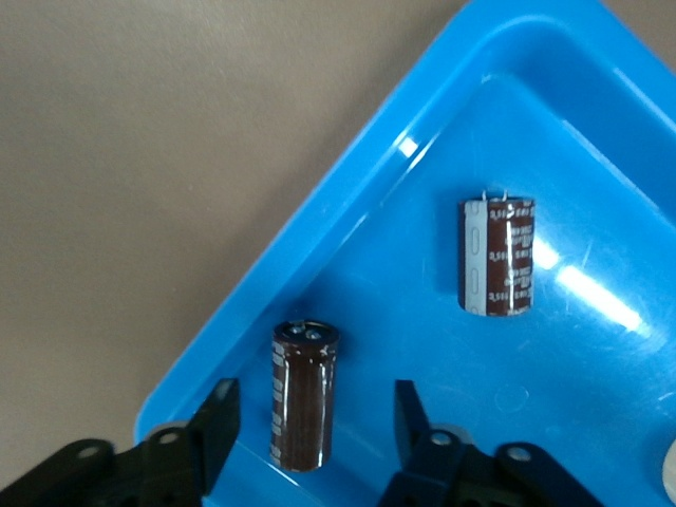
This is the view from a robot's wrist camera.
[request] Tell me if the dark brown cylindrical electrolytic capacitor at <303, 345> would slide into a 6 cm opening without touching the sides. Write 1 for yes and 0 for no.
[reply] 1
